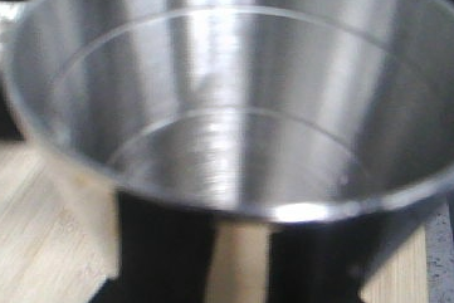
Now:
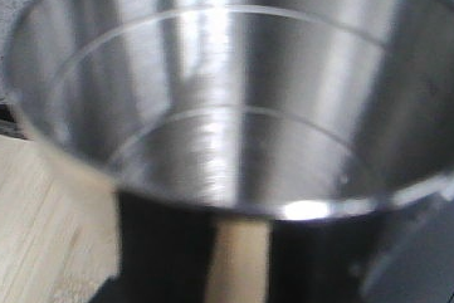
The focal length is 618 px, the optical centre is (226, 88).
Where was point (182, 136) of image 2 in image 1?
moved
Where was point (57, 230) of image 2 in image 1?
hidden
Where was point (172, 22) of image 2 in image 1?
moved
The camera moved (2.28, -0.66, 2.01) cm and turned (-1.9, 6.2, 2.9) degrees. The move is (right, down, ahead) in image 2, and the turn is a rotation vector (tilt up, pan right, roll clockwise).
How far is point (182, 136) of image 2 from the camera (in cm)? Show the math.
Match in image 1: it moved, so can't triangulate
Estimated depth ~ 12.0 cm
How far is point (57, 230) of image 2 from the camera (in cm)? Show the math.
Match in image 1: hidden, so can't triangulate
Estimated depth ~ 26.0 cm
